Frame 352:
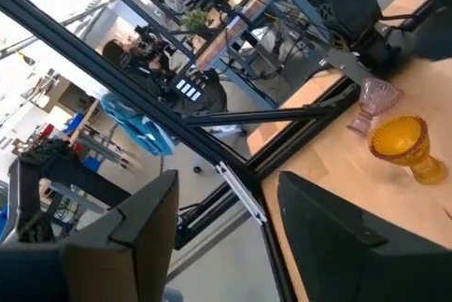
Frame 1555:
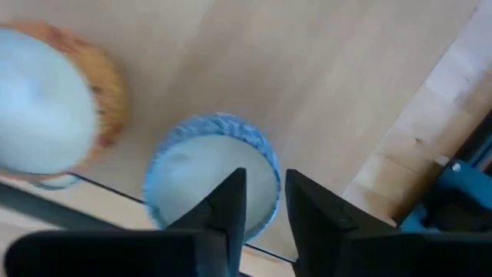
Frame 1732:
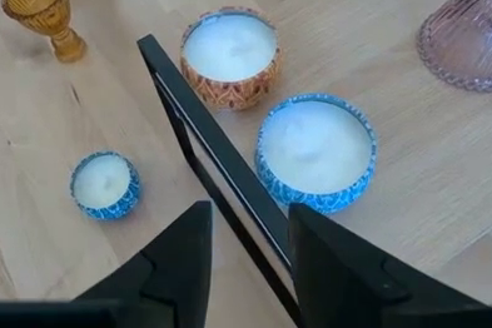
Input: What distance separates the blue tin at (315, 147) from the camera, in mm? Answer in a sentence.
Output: The blue tin at (315, 147) sits 213 mm from the camera.
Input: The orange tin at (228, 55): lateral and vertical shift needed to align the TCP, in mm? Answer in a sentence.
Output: Lining the jaws up with the orange tin at (228, 55) requires a translation of 3 mm to the left and 23 mm up.
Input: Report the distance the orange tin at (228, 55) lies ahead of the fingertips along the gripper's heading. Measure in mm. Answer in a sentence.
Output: The orange tin at (228, 55) lies ahead of the gripper tips, along the gripper axis, by 153 mm.
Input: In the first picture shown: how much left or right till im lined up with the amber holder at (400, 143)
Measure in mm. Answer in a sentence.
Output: Centering the tool tip on the amber holder at (400, 143) calls for a sideways translation of 227 mm to the right.
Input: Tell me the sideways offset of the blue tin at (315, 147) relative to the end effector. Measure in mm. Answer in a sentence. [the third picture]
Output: The left/right displacement of the blue tin at (315, 147) relative to the tool tip is 42 mm to the right.
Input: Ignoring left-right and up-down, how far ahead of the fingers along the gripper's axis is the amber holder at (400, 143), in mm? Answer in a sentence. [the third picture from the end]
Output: The fingertips would draw level with the amber holder at (400, 143) after a forward move of 242 mm.
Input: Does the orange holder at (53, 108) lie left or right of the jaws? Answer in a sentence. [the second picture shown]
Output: Relative to my fingers, the orange holder at (53, 108) is on my left.
